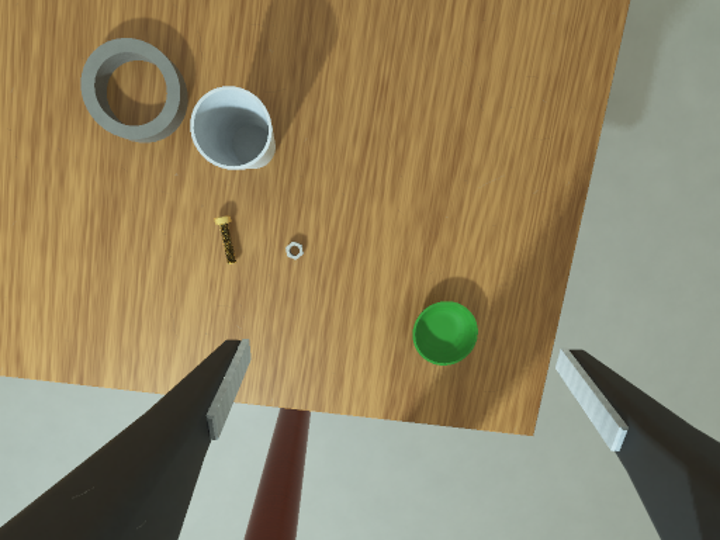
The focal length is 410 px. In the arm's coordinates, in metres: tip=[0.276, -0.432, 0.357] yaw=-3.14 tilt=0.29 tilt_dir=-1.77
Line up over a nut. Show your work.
Nut: at (290, 253)
Going straight down, the gripper lands at: (349, 242)
Gap right in the image ≈ -0.071 m
Gap up in the image ≈ -0.016 m
Image right, in the arm's axes = (cos(yaw), sin(yaw)) = (cos(-3.14), sin(-3.14)) = (-1.000, -0.002)
Image up, in the arm's axes = (-sin(yaw), cos(yaw)) = (0.002, -1.000)
Move = gap right × image right + gap up × image up = -0.071 × (-1.000, -0.002) + (-0.016) × (0.002, -1.000) = (0.071, 0.016) m
Target = tip + move = (0.276, -0.432) + (0.071, 0.016) = (0.347, -0.416) m
Length of the move = √(0.071² + 0.016²) = 0.073 m
Already lined up (within 0.02 m)? 0.073 ≥ 0.02, so no
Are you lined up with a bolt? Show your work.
Bolt: at (225, 238)
Going straight down, the gripper lands at: (349, 242)
Gap right in the image ≈ -0.146 m
Gap up in the image ≈ 0.001 m
Image right, in the arm's axes = (cos(yaw), sin(yaw)) = (cos(-3.14), sin(-3.14)) = (-1.000, -0.002)
Image up, in the arm's axes = (-sin(yaw), cos(yaw)) = (0.002, -1.000)
Move = gap right × image right + gap up × image up = -0.146 × (-1.000, -0.002) + 0.001 × (0.002, -1.000) = (0.146, -0.001) m
Target = tip + move = (0.276, -0.432) + (0.146, -0.001) = (0.422, -0.433) m
Length of the move = √(0.146² + (-0.001)²) = 0.146 m
Lined up (within 0.02 m)? 0.146 ≥ 0.02, so no
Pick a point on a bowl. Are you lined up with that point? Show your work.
Bowl: at (445, 333)
Going straight down, the gripper lands at: (349, 242)
Gap right in the image ≈ 0.126 m
Gap up in the image ≈ -0.114 m
Image right, in the arm's axes = (cos(yaw), sin(yaw)) = (cos(-3.14), sin(-3.14)) = (-1.000, -0.002)
Image up, in the arm's axes = (-sin(yaw), cos(yaw)) = (0.002, -1.000)
Move = gap right × image right + gap up × image up = 0.126 × (-1.000, -0.002) + (-0.114) × (0.002, -1.000) = (-0.126, 0.114) m
Target = tip + move = (0.276, -0.432) + (-0.126, 0.114) = (0.150, -0.318) m
Length of the move = √((-0.126)² + 0.114²) = 0.170 m
Lined up (within 0.02 m)? 0.170 ≥ 0.02, so no
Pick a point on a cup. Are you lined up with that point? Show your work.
Cup: at (232, 130)
Going straight down, the gripper lands at: (349, 242)
Gap right in the image ≈ -0.137 m
Gap up in the image ≈ 0.124 m
Image right, in the arm's axes = (cos(yaw), sin(yaw)) = (cos(-3.14), sin(-3.14)) = (-1.000, -0.002)
Image up, in the arm's axes = (-sin(yaw), cos(yaw)) = (0.002, -1.000)
Move = gap right × image right + gap up × image up = -0.137 × (-1.000, -0.002) + 0.124 × (0.002, -1.000) = (0.137, -0.124) m
Target = tip + move = (0.276, -0.432) + (0.137, -0.124) = (0.413, -0.556) m
Length of the move = √(0.137² + (-0.124)²) = 0.185 m
Lined up (within 0.02 m)? 0.185 ≥ 0.02, so no
